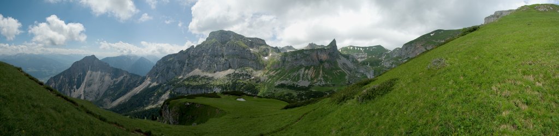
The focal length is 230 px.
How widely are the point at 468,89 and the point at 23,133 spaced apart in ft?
115

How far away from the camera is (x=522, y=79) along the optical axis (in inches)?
794

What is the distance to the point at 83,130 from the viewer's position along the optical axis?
2077 cm

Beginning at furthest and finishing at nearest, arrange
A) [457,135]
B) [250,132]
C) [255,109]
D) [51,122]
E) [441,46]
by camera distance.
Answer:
1. [255,109]
2. [441,46]
3. [250,132]
4. [51,122]
5. [457,135]

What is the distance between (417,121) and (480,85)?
7228 mm

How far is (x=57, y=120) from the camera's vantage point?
1994 cm

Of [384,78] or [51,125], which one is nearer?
[51,125]

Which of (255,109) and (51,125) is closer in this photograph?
(51,125)

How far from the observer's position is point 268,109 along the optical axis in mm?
65938

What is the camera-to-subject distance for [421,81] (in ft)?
93.9

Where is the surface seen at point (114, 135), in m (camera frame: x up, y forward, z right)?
(-6.86, 23.67, -16.81)

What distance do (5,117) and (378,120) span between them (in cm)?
3067

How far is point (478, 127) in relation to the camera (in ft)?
51.5

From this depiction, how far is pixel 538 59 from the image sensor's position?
24.3 m

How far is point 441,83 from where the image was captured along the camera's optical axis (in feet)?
81.0

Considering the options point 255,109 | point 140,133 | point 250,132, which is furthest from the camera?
point 255,109

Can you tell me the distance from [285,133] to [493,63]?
26131 mm

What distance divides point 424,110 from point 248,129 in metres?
29.9

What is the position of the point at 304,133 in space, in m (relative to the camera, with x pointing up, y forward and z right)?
(-8.73, 31.11, 3.32)

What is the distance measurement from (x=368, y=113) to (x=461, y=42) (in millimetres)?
37872

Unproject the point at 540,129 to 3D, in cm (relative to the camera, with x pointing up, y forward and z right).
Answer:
(-363, 1364, 1529)

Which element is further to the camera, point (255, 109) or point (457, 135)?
point (255, 109)

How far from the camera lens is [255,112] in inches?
2365
